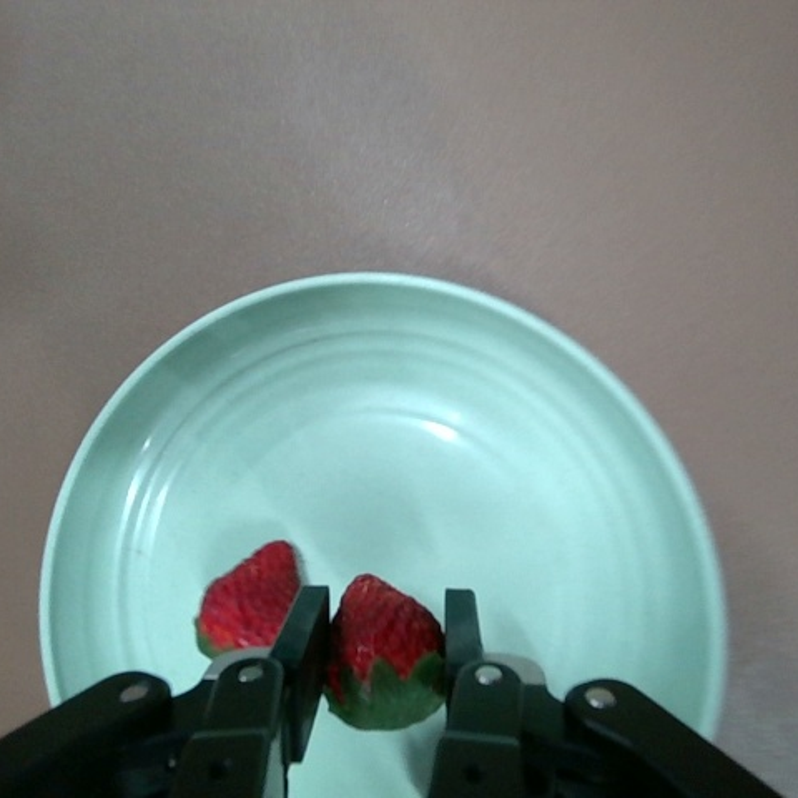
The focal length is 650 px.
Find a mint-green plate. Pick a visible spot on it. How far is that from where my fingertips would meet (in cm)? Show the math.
Where the fingertips would meet: pixel (385, 649), depth ≈ 16.4 cm
Mint-green plate: pixel (399, 424), depth ≈ 20.4 cm
Forward = object depth − fingertip depth = 20.4 − 16.4 = 4.0 cm
Right of the fingertips ≈ 0.2 cm
Down from the fingertips ≈ -5.6 cm
Distance = √(forward² + right² + down²) = √(4.0² + 0.2² + (-5.6)²) = 6.9 cm
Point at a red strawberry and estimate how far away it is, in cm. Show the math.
Position in the image: (384, 669)
Edge pixels: (384, 582), (384, 729)
Size in pixels = 729 − 582 = 147 px
True size ≈ 3.2 cm
Depth = focal length × true size / size in pixels = 650 × 3.2 / 147 = 14.1 cm
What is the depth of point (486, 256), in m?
0.21
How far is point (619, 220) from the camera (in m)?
0.20
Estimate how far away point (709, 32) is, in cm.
19.8
